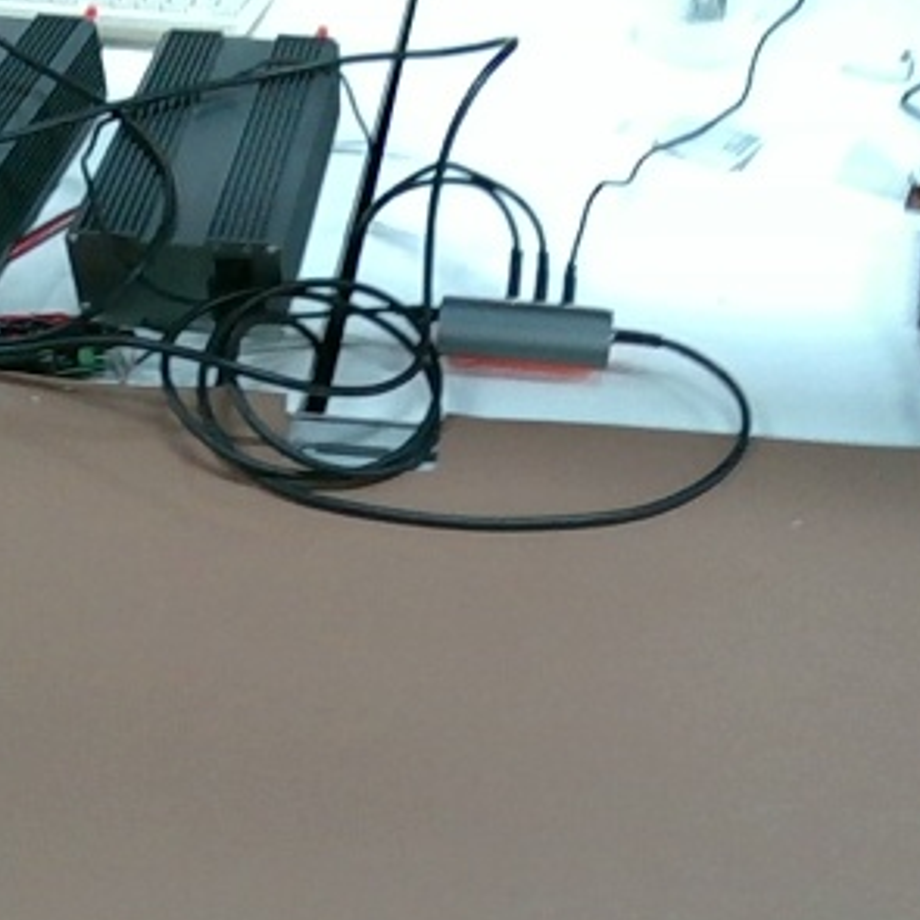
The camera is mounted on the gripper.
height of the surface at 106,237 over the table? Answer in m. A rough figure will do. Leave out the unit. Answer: 0.05
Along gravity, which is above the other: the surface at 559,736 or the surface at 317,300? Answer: surface at 317,300
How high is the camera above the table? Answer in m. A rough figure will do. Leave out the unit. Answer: 0.42
